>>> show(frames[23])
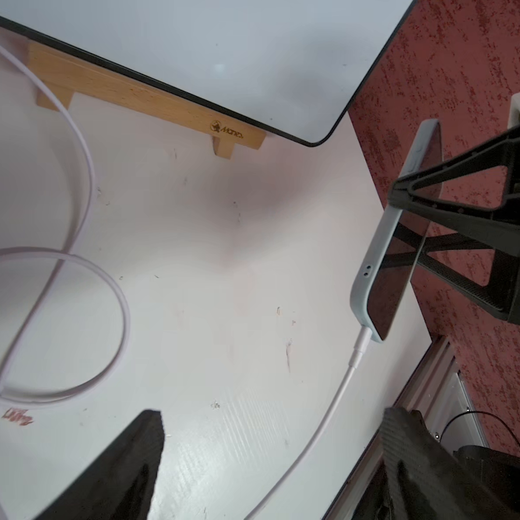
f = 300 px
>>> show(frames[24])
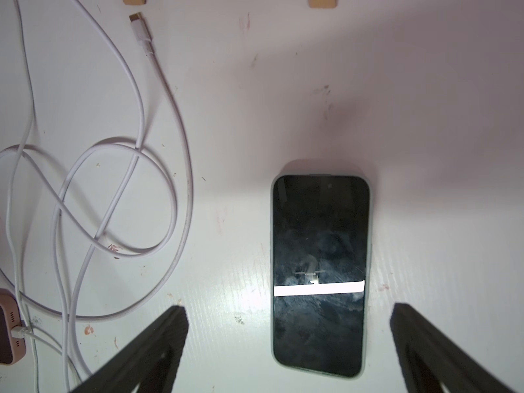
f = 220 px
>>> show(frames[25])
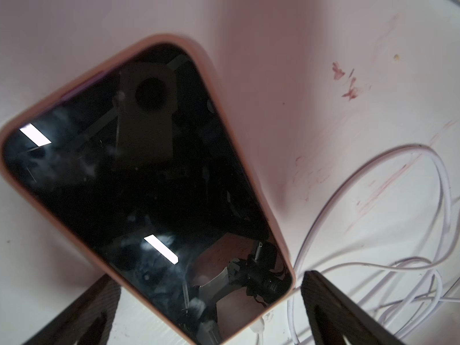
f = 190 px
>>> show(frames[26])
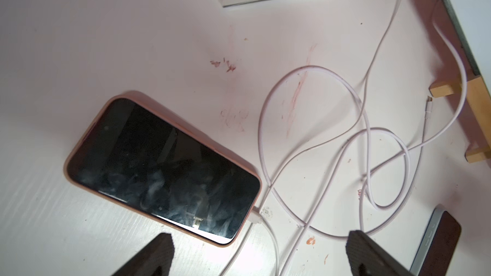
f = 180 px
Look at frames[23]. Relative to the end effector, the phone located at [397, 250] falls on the right.
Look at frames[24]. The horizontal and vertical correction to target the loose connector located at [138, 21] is 12.6cm to the left and 12.6cm up.
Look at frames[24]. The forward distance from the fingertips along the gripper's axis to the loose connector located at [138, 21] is 16.2cm.
